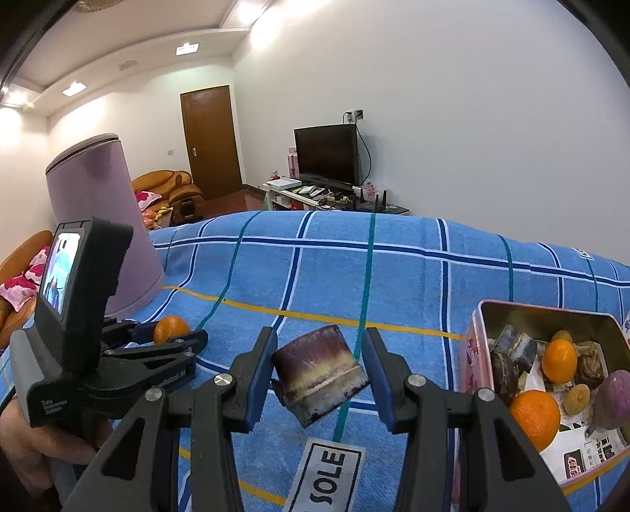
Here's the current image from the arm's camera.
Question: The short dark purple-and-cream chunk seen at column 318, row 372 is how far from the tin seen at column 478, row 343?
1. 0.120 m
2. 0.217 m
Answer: 1. 0.120 m

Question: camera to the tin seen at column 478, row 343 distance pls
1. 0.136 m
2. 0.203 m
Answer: 1. 0.136 m

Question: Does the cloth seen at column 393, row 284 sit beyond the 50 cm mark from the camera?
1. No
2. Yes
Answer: 1. No

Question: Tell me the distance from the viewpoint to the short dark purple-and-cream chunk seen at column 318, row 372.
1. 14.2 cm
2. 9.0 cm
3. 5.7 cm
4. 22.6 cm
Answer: 2. 9.0 cm

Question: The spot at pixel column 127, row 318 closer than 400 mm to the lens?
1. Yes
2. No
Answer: 1. Yes

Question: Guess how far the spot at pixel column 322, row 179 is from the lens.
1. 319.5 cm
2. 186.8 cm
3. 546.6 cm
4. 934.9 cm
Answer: 2. 186.8 cm

